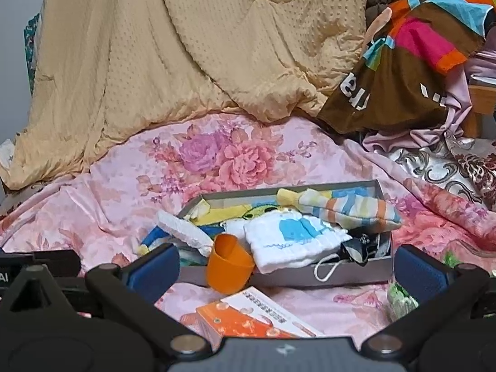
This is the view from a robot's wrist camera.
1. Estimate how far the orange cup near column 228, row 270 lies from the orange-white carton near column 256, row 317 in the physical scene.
I'd say 0.068 m.
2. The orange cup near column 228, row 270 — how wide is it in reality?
About 0.053 m.
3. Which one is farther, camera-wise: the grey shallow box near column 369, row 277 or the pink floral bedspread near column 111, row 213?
That would be the pink floral bedspread.
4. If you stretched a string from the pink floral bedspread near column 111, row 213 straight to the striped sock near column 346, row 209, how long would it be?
My estimate is 0.466 m.
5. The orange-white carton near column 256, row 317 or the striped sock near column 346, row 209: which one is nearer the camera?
The orange-white carton is nearer the lens.
